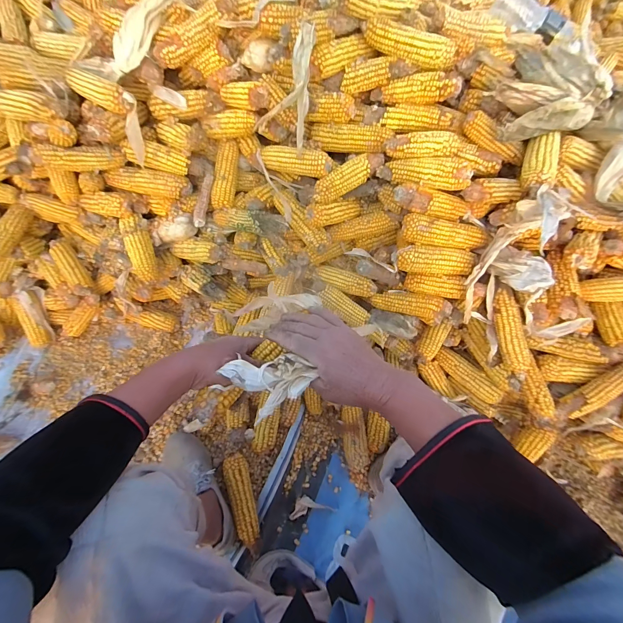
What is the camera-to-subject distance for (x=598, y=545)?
0.808 ft

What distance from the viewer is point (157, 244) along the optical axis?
2.521ft

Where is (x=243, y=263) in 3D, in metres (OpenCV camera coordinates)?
(-0.166, -0.118, 0.787)

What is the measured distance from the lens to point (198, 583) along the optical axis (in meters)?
0.380

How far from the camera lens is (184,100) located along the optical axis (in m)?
0.647

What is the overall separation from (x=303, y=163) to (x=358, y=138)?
0.456 feet

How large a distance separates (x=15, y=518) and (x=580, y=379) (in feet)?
2.927

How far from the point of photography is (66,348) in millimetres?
877

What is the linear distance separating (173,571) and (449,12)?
3.233ft

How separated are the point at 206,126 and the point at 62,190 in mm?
353

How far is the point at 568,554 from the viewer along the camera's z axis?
0.245 m

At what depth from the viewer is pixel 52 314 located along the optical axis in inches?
33.73

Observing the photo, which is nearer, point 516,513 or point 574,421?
point 516,513

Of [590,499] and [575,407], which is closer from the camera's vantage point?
[575,407]

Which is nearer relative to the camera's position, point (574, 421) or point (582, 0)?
point (574, 421)

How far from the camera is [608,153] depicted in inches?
24.98

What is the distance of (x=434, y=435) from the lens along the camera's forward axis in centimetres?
30.5

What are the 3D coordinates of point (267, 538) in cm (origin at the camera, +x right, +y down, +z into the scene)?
(-9.2, 47.3, 67.3)

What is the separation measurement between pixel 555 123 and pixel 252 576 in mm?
975

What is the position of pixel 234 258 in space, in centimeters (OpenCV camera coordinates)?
(-18.5, -12.8, 78.2)

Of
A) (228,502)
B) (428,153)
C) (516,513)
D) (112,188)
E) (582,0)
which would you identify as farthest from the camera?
(582,0)

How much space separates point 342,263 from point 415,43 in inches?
17.45

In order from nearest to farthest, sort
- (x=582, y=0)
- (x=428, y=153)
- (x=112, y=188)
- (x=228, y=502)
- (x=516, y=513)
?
(x=516, y=513) → (x=428, y=153) → (x=228, y=502) → (x=112, y=188) → (x=582, y=0)
